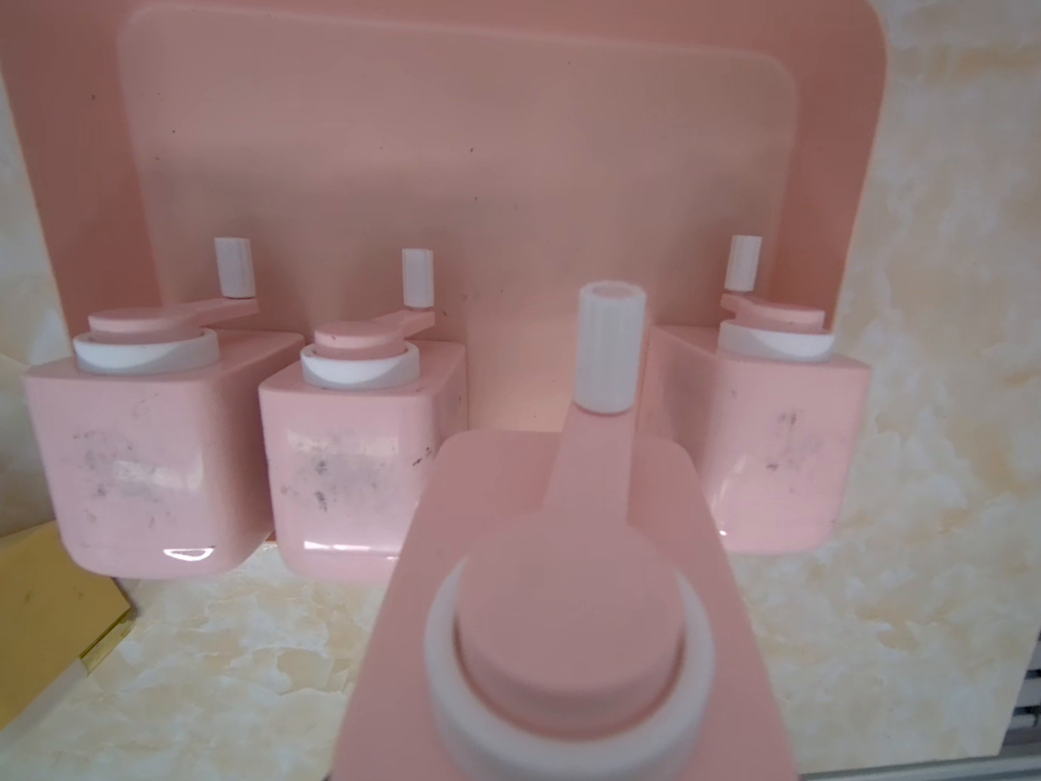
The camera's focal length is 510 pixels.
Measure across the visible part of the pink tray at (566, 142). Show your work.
Actual span ~ 27.2 cm
Edges: (40, 214), (855, 214)
Apparent span = 855 - 40 = 815 px
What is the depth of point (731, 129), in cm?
20.3
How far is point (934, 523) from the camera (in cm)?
27.3
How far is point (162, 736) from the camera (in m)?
0.283
